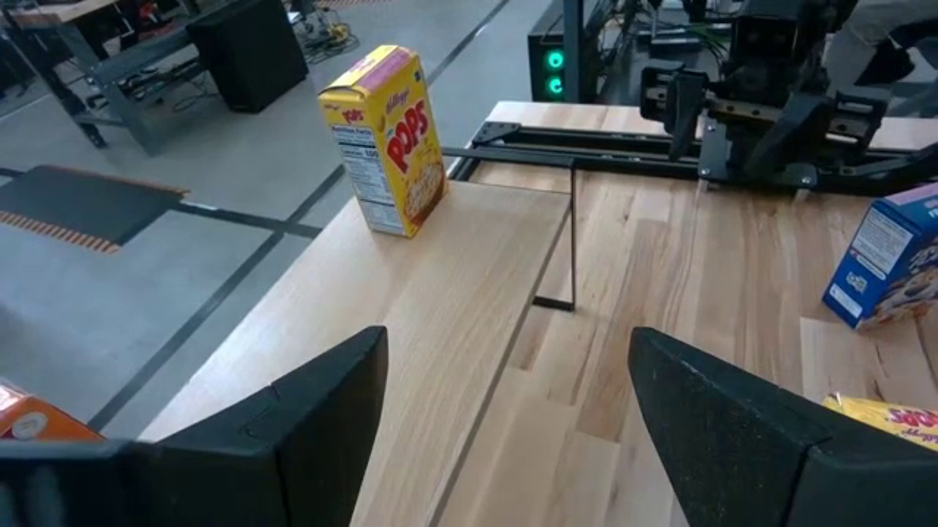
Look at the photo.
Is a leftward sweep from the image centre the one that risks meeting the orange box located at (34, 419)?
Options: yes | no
yes
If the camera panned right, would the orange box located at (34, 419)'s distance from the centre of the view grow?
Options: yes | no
yes
